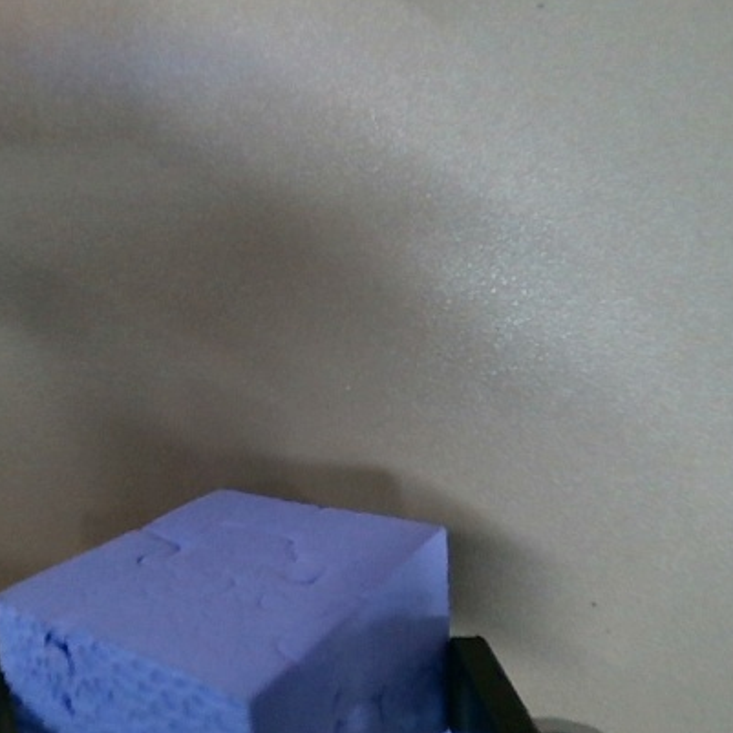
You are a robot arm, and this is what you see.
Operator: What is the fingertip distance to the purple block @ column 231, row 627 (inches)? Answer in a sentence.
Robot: The gap between the jaw tips and the purple block @ column 231, row 627 is about 2.3in.
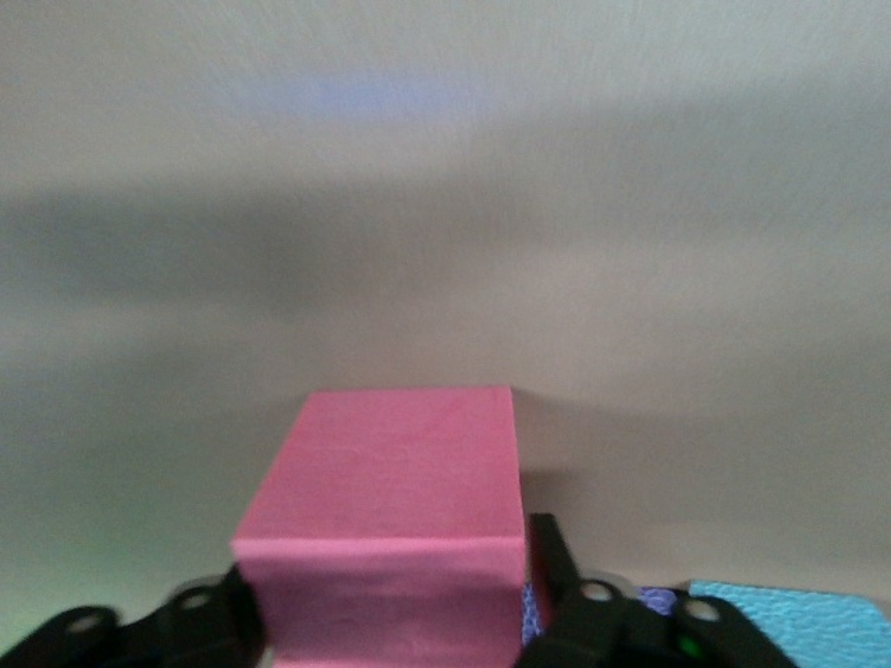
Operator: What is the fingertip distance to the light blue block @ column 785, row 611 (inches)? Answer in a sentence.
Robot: The gap between the jaw tips and the light blue block @ column 785, row 611 is about 4.9in.
